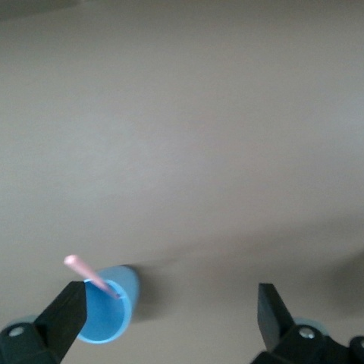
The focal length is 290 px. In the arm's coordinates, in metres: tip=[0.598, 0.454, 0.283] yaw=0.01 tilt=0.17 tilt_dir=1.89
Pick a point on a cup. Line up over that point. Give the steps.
Cup: pixel (107, 315)
Spot straight below the gripper: (195, 231)
Offset right in the image ≈ -0.118 m
Offset up in the image ≈ -0.107 m
Image right, in the arm's axes = (cos(yaw), sin(yaw)) = (cos(0.01), sin(0.01)) = (1.000, 0.010)
Image up, in the arm's axes = (-sin(yaw), cos(yaw)) = (-0.010, 1.000)
Move = offset right · image right + offset up · image up = -0.118 · (1.000, 0.010) + (-0.107) · (-0.010, 1.000) = (-0.117, -0.108) m
Target = tip + move = (0.598, 0.454) + (-0.117, -0.108) = (0.481, 0.346) m
Distance to move = √((-0.117)² + (-0.108)²) = 0.159 m
Lined up before moving (within 0.02 m)? 0.159 ≥ 0.02, so no
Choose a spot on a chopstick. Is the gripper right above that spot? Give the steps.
Chopstick: pixel (90, 274)
Spot straight below the gripper: (195, 231)
Offset right in the image ≈ -0.110 m
Offset up in the image ≈ -0.032 m
Image right, in the arm's axes = (cos(yaw), sin(yaw)) = (cos(0.01), sin(0.01)) = (1.000, 0.010)
Image up, in the arm's axes = (-sin(yaw), cos(yaw)) = (-0.010, 1.000)
Move = offset right · image right + offset up · image up = -0.110 · (1.000, 0.010) + (-0.032) · (-0.010, 1.000) = (-0.110, -0.033) m
Target = tip + move = (0.598, 0.454) + (-0.110, -0.033) = (0.488, 0.421) m
Distance to move = √((-0.110)² + (-0.033)²) = 0.115 m
Lined up (within 0.02 m)? 0.115 ≥ 0.02, so no
